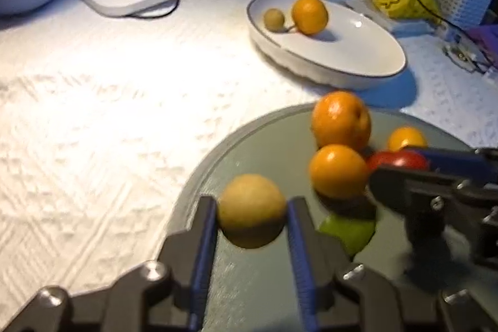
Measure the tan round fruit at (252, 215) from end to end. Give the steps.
Real span: about 2.6 cm
Edges: (252, 174), (252, 248)
Span in the image = 248 - 174 = 74 px
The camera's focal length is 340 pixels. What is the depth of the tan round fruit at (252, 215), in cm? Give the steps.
Depth = focal length * real span / span in the image = 340 * 2.6 / 74 = 11.9 cm
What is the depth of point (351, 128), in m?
0.214
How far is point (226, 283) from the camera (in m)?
0.154
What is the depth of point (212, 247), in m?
0.098
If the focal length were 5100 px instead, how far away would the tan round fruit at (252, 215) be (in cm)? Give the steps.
Depth = focal length * real span / span in the image = 5100 * 2.6 / 74 = 179.2 cm
